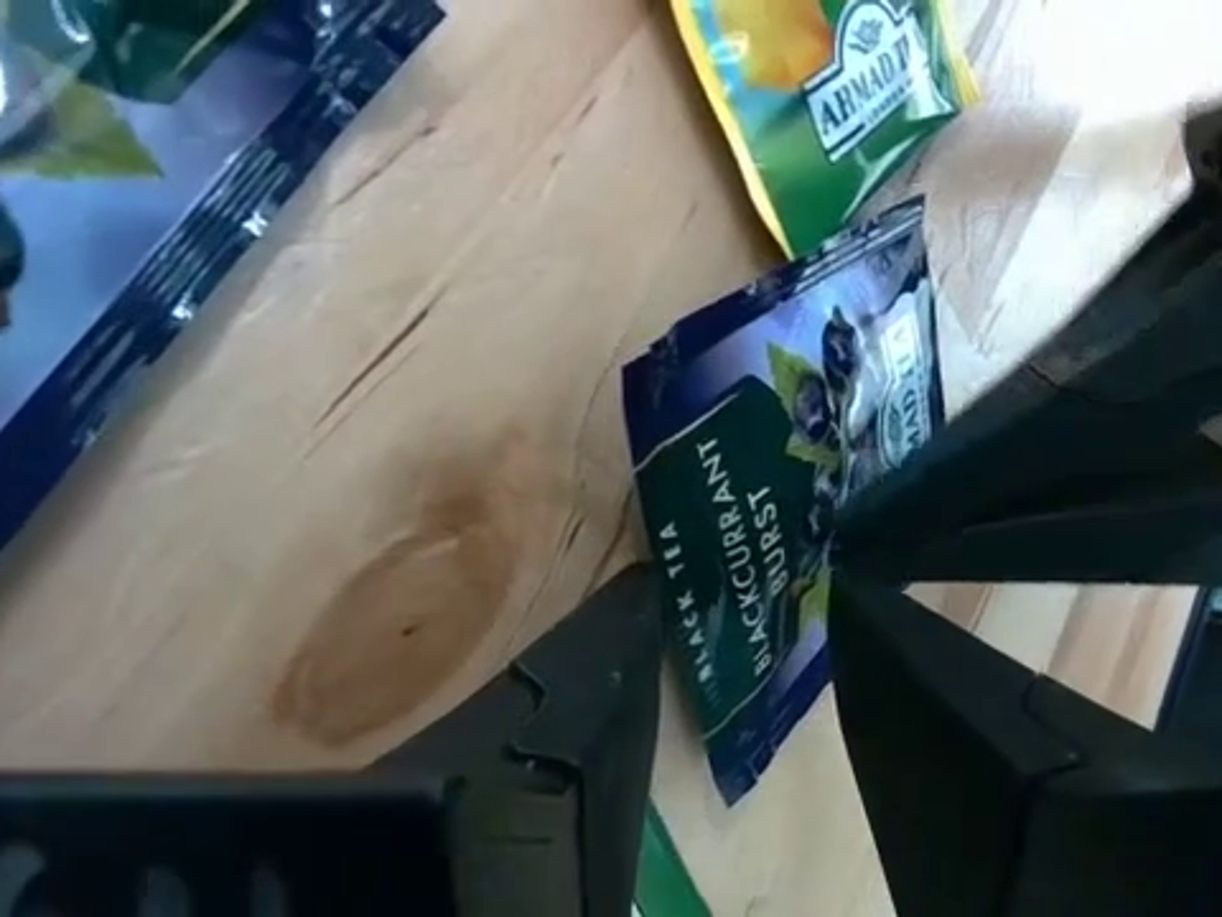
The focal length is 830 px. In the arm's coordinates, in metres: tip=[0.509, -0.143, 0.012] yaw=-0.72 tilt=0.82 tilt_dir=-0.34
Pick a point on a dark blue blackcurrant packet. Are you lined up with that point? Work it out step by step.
Dark blue blackcurrant packet: pixel (785, 485)
Where the gripper would land if it went straight down: (757, 608)
Gap right in the picture ≈ 0.005 m
Gap up in the picture ≈ 0.016 m
Picture right, in the arm's axes = (cos(yaw), sin(yaw)) = (cos(-0.72), sin(-0.72)) = (0.752, -0.659)
Picture up, in the arm's axes = (-sin(yaw), cos(yaw)) = (0.659, 0.752)
Move = gap right × picture right + gap up × picture up = 0.005 × (0.752, -0.659) + 0.016 × (0.659, 0.752) = (0.014, 0.009) m
New position = tip + move = (0.509, -0.143) + (0.014, 0.009) = (0.523, -0.134) m
Distance to move = √(0.014² + 0.009²) = 0.017 m
Lined up (within 0.02 m)? 0.017 < 0.02, so yes
